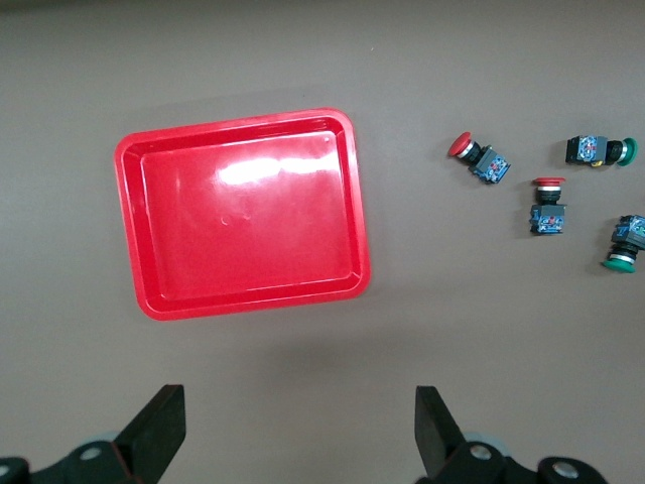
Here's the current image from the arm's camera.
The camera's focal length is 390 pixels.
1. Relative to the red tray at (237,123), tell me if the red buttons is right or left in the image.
Right.
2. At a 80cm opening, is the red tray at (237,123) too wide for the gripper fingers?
No.
